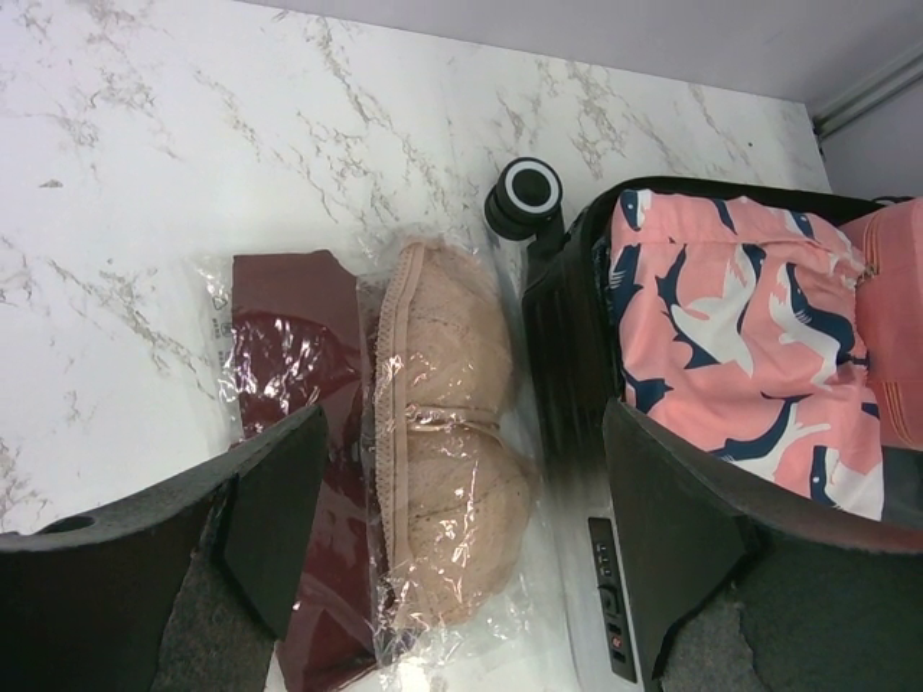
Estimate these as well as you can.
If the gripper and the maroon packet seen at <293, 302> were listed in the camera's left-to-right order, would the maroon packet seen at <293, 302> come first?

Yes

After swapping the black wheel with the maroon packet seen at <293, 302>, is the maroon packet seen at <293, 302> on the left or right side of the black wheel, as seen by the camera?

Right

